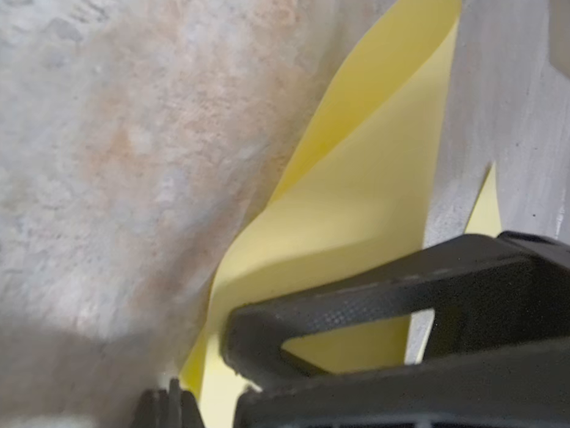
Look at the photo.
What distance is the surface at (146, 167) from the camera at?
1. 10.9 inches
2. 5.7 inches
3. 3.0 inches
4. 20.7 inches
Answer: 3
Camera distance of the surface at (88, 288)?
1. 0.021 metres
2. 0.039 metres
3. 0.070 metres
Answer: 3
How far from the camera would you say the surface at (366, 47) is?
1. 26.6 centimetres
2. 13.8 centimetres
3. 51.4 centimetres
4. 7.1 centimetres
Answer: 2
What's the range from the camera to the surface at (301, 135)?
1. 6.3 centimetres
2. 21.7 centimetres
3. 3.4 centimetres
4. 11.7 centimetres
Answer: 4
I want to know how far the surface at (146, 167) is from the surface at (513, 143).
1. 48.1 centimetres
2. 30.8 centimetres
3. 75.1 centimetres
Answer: 2
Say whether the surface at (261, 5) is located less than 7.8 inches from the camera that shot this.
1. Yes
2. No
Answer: 1
